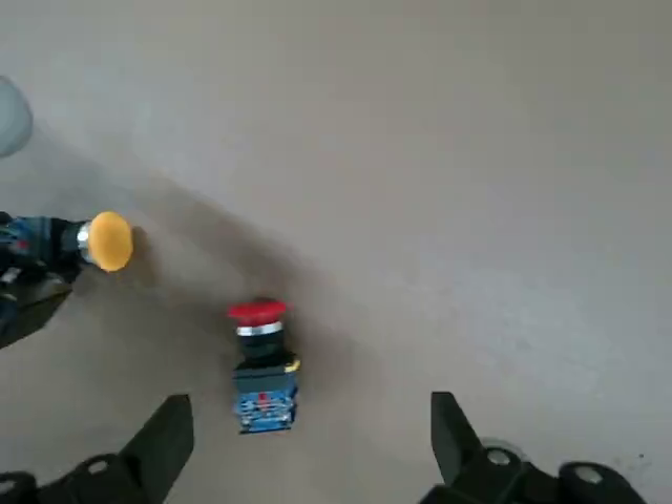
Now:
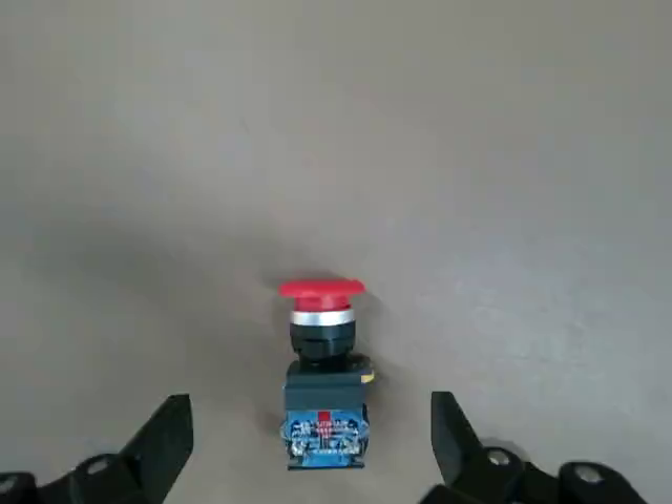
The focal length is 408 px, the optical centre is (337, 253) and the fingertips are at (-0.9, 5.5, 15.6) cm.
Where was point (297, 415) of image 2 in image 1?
[244, 397]
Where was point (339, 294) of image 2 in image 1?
[272, 313]
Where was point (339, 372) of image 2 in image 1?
[273, 366]
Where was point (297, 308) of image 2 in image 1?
[240, 324]
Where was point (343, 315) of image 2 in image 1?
[275, 326]
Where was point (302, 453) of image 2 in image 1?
[249, 422]
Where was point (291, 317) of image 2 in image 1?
[236, 331]
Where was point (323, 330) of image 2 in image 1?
[261, 337]
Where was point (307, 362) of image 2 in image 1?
[250, 360]
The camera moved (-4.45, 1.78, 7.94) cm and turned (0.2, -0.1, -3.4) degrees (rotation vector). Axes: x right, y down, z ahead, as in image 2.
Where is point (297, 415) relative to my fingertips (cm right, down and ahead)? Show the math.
In image 1: (244, 397)
Lens distortion: small
With the camera's turn undone = (244, 397) rotated by (-0.2, 0.1, 3.4) degrees = (236, 393)
Disparity in x = 236 - 297 = -61 px
Pixels from centre = 236 - 337 = -101 px
Depth = (focal length * move right - pixels from centre * move ahead) / disparity = (408 * (-4.45) - (-101) * 7.94) / (-61) = (-1815.6 - (-801.94)) / (-61) = -1013.66 / (-61) = 16.6 cm
Right of the camera = (x - centre x) * depth / focal length = (297 - 337) * 16.6 / 408 = -1.6 cm
Down from the camera = (y - centre y) * depth / focal length = (415 - 253) * 16.6 / 408 = 6.6 cm
Offset = (right, down, depth) - fingertips = (-1.6, 6.6, 16.6) - (-0.9, 5.5, 15.6) = (-0.7, 1.1, 1.0) cm
Between the fingers? maybe
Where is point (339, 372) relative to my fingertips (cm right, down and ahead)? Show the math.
In image 1: (273, 366)
Lens distortion: small
With the camera's turn undone = (273, 366) rotated by (-0.2, 0.1, 3.4) degrees = (267, 364)
Disparity in x = 267 - 339 = -72 px
Pixels from centre = 267 - 337 = -70 px
Depth = (focal length * move right - pixels from centre * move ahead) / disparity = (408 * (-4.45) - (-70) * 7.94) / (-72) = (-1815.6 - (-555.8)) / (-72) = -1259.8 / (-72) = 17.5 cm
Right of the camera = (x - centre x) * depth / focal length = (339 - 337) * 17.5 / 408 = 0.1 cm
Down from the camera = (y - centre y) * depth / focal length = (372 - 253) * 17.5 / 408 = 5.1 cm
Offset = (right, down, depth) - fingertips = (0.1, 5.1, 17.5) - (-0.9, 5.5, 15.6) = (1.0, -0.4, 1.9) cm
Between the fingers? no
